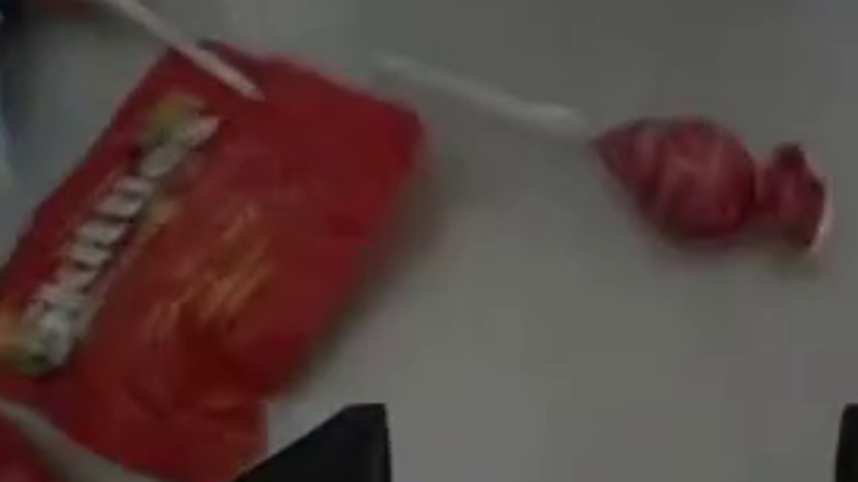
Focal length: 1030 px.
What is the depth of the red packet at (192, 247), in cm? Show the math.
True size ≈ 8.2 cm
Endpoints: (80, 438), (300, 67)
Size in the image = √((300 - 80)² + (438 - 67)²) = 431 px
Distance from the camera = focal length · true size / size in the image = 1030 · 8.2 / 431 = 19.6 cm
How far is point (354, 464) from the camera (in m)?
0.09
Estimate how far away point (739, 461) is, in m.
0.17
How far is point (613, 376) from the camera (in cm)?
18.2
